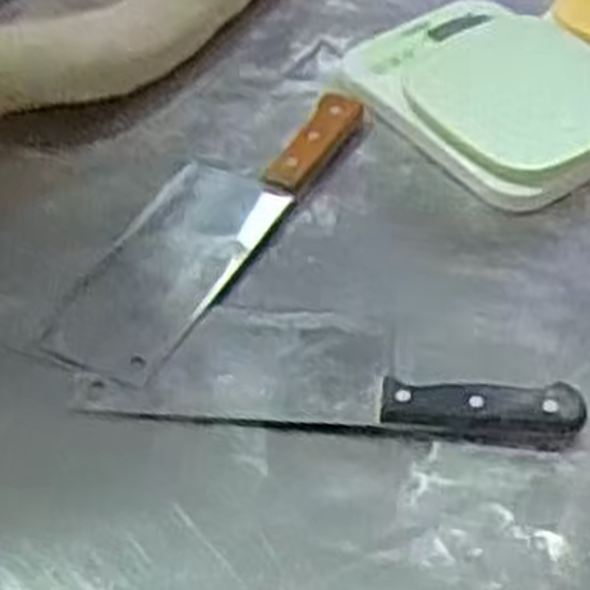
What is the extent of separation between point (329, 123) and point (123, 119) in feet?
0.467

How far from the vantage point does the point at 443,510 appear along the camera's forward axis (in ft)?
1.979

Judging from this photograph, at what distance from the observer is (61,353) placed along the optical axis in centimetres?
67.7

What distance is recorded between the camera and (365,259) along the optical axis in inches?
28.61

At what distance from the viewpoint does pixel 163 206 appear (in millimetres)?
760

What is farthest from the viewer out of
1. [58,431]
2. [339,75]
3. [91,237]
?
[339,75]

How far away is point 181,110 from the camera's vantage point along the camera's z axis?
2.708 feet

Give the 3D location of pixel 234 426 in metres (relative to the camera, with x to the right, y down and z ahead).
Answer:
(-0.033, 0.072, 0.641)

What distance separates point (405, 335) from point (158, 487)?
0.167m

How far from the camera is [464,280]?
713 millimetres

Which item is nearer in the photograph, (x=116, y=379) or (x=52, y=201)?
(x=116, y=379)

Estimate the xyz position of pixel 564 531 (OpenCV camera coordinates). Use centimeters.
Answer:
(13.8, 12.1, 58.8)

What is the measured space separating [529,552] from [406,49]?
16.58 inches

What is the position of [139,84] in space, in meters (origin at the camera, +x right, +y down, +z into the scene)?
(-0.108, -0.146, 0.823)

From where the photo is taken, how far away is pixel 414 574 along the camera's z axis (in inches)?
22.78

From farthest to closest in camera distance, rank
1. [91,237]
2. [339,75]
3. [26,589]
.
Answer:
[339,75]
[91,237]
[26,589]

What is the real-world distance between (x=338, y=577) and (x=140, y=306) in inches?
8.42

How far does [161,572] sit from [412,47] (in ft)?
1.491

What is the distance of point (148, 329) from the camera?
0.689 m

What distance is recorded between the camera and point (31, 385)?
0.670 meters

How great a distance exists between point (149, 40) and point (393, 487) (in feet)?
1.228

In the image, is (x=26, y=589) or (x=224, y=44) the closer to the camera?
(x=26, y=589)

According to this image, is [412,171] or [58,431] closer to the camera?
[58,431]
